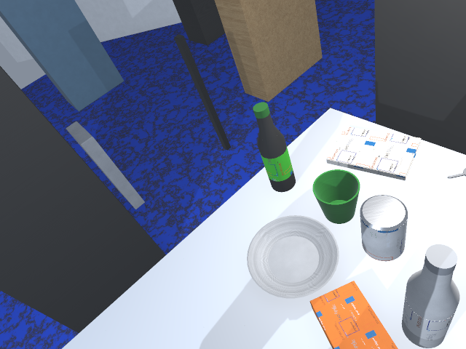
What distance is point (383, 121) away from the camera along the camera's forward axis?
3.808 feet

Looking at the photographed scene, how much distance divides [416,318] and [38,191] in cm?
117.4

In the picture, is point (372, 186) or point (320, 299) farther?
point (372, 186)

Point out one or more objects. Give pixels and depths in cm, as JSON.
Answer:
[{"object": "bottle", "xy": [431, 298], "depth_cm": 41.3}, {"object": "can", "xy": [384, 227], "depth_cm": 55.0}]

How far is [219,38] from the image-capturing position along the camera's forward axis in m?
3.351

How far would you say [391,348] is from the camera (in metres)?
0.495

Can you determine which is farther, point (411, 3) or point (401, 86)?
point (401, 86)

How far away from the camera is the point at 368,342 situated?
0.510 m

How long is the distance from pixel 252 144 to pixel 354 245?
151.9 centimetres

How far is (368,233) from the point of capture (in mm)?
580

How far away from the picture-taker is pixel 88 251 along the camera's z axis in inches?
55.38

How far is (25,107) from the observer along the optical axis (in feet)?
3.415

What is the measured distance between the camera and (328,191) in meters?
0.722

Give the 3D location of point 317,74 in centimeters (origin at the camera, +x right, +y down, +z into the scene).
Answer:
(60.4, -71.8, 243.4)

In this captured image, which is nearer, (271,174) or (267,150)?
(267,150)

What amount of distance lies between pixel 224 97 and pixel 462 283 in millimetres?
2231

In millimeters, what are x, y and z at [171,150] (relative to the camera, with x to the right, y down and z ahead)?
(-426, -164, 2351)

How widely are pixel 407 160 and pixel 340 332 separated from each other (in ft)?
1.341
